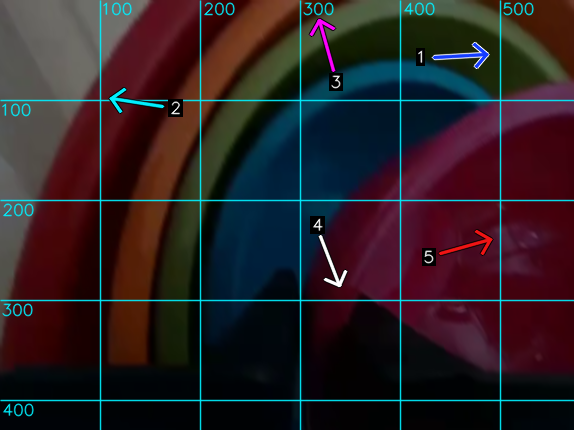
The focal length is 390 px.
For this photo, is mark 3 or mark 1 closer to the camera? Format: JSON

{"answer": "mark 3"}

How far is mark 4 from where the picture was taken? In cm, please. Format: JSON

{"answer_cm": 7.9}

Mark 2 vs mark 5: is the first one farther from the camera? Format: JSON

{"answer": false}

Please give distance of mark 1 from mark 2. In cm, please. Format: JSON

{"answer_cm": 11.9}

